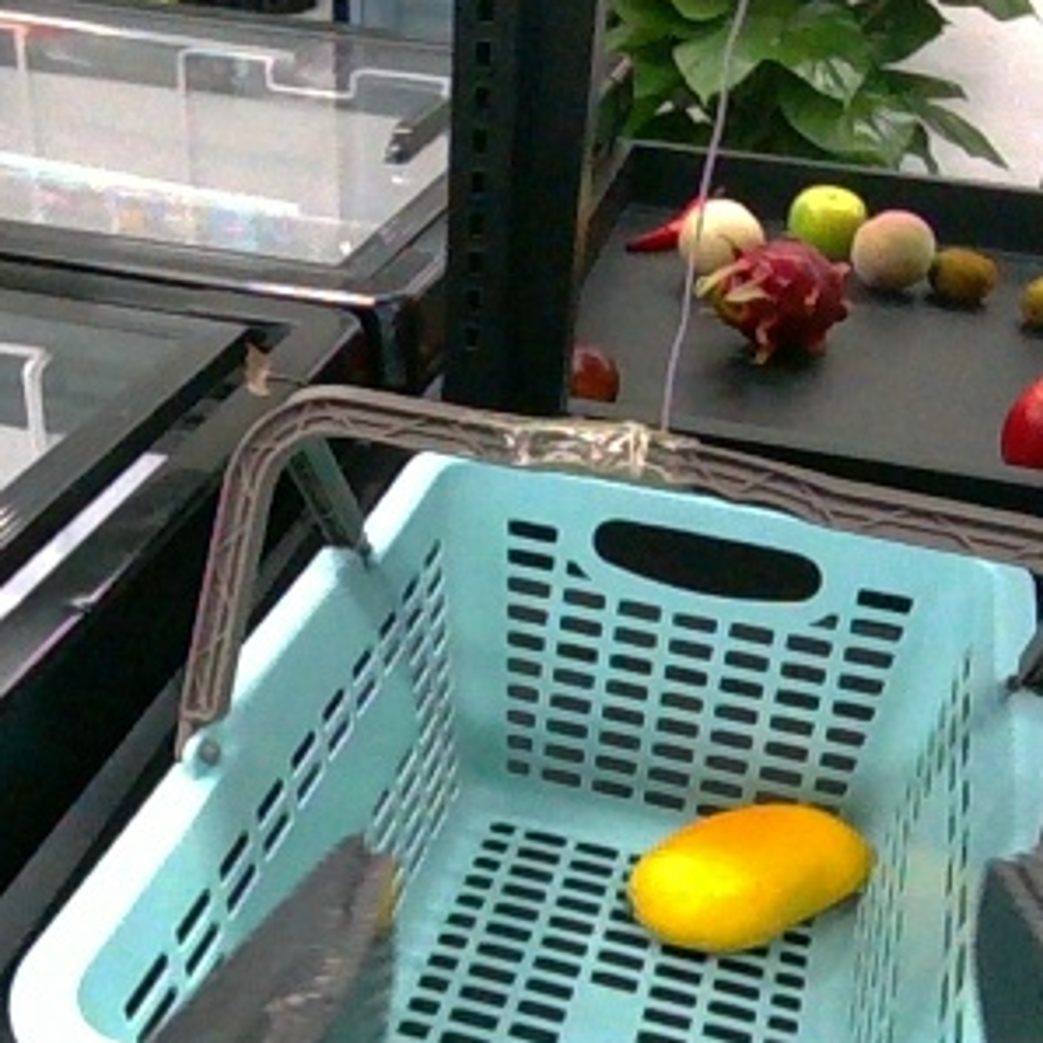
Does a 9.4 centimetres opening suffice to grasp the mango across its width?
Yep.
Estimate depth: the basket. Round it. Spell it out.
Seventy-two centimetres.
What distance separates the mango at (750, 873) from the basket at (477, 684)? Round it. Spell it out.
Seventeen centimetres.
